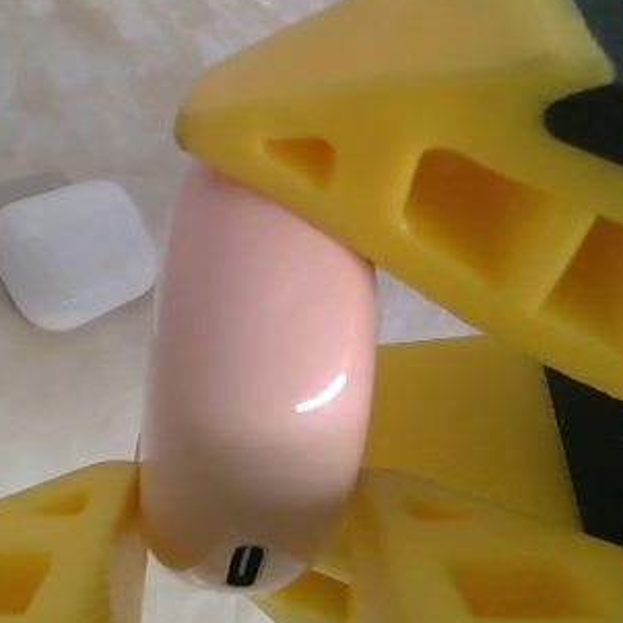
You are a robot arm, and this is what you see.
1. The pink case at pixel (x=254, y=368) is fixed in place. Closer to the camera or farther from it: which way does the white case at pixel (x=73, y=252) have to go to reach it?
Closer
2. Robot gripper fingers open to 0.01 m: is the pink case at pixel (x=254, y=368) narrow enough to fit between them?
No
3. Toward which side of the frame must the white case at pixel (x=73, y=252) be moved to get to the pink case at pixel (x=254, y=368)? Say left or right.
Right
